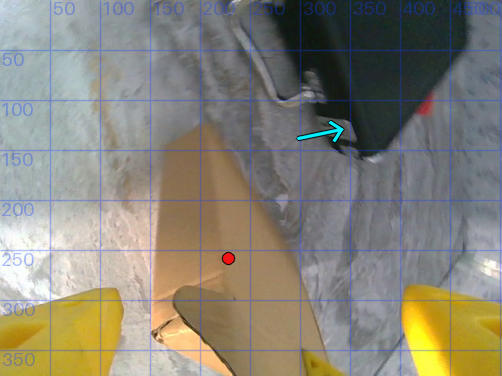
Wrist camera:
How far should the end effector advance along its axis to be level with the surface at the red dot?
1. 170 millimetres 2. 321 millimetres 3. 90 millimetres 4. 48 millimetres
4
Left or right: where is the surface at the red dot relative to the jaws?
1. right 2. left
2
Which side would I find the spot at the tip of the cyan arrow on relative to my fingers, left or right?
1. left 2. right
2
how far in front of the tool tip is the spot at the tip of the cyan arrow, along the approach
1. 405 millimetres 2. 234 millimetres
2
